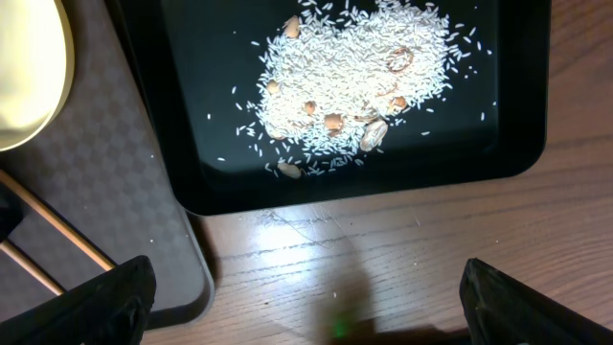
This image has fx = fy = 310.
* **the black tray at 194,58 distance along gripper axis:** 19.0 centimetres.
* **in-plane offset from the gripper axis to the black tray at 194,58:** 8.8 centimetres to the left, 5.0 centimetres up.
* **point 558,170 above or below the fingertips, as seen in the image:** Above.
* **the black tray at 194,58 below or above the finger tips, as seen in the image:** Above.
